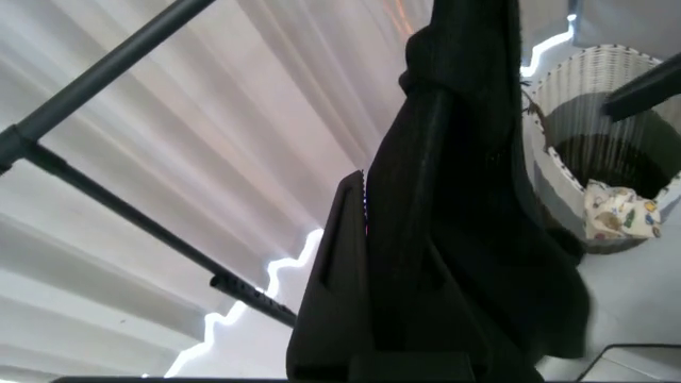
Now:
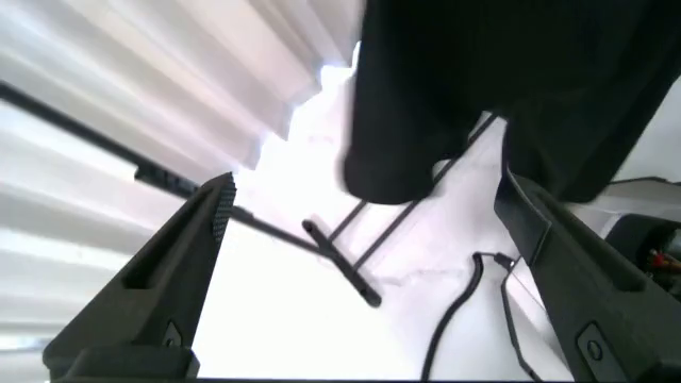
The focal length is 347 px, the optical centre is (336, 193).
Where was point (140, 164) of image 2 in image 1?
[216, 272]
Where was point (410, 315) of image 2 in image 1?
out of view
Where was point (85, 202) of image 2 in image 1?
[142, 274]
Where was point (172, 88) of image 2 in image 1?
[239, 181]
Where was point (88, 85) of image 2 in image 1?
[172, 176]
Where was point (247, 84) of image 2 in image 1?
[303, 181]
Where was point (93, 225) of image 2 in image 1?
[143, 294]
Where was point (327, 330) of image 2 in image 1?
out of view
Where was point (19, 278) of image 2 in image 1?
[69, 338]
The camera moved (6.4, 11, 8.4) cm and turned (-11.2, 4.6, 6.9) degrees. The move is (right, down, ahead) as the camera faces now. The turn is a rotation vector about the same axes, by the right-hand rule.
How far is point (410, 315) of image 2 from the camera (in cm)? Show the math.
Same point in image 1: out of view, so can't triangulate
Depth ≈ 98.5 cm
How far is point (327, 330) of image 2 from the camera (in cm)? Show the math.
Same point in image 1: out of view, so can't triangulate
Depth ≈ 106.4 cm
